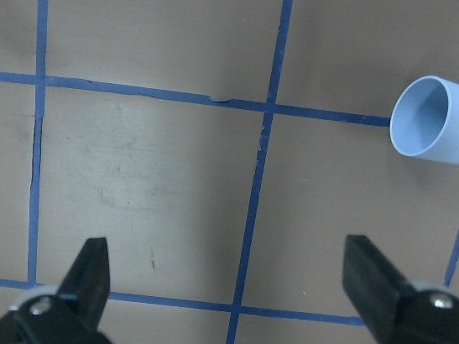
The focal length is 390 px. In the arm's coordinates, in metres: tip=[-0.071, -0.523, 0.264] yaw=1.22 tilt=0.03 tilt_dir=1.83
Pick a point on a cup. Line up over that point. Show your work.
Cup: at (424, 122)
Spot straight below the gripper: (207, 140)
Gap right in the image ≈ 0.225 m
Gap up in the image ≈ 0.017 m
Image right, in the arm's axes = (cos(yaw), sin(yaw)) = (cos(1.22), sin(1.22)) = (0.344, 0.939)
Image up, in the arm's axes = (-sin(yaw), cos(yaw)) = (-0.939, 0.344)
Move = gap right * image right + gap up * image up = 0.225 * (0.344, 0.939) + 0.017 * (-0.939, 0.344) = (0.061, 0.217) m
New position = tip + move = (-0.071, -0.523) + (0.061, 0.217) = (-0.010, -0.306) m
Distance to move = sqrt(0.061^2 + 0.217^2) = 0.225 m
Lined up to begin with (within 0.02 m)? 0.225 >= 0.02, so no
